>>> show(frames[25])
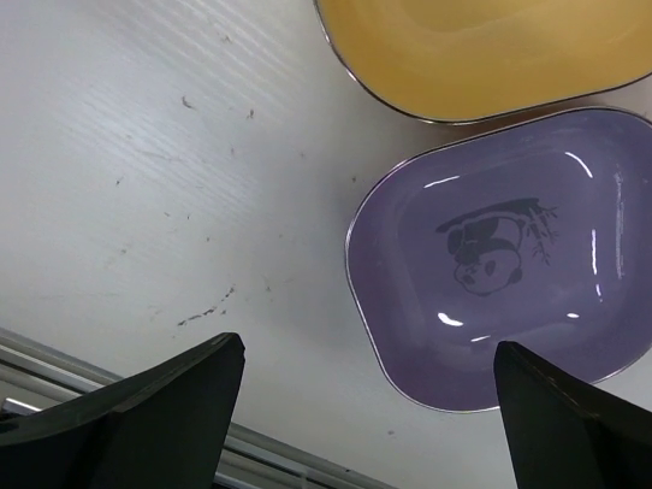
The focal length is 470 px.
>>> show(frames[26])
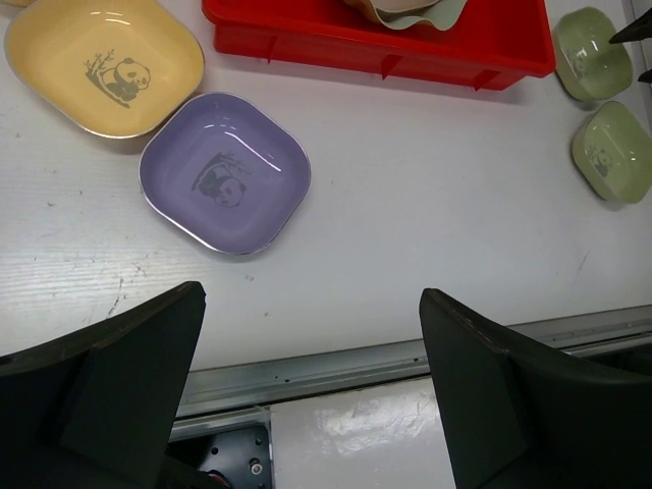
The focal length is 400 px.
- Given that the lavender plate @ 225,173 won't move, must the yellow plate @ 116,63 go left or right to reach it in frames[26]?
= right
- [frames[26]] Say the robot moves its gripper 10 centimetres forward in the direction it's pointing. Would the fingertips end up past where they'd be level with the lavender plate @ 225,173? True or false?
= false
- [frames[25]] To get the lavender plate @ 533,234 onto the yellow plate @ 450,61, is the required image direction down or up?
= up
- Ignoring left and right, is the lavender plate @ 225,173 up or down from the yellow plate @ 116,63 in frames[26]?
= down
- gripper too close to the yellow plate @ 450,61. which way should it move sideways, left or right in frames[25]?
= left
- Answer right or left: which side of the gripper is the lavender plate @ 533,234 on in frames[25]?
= right
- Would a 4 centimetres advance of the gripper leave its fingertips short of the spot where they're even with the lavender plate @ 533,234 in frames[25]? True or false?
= true
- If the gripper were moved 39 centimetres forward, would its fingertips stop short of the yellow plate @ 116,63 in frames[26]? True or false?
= false
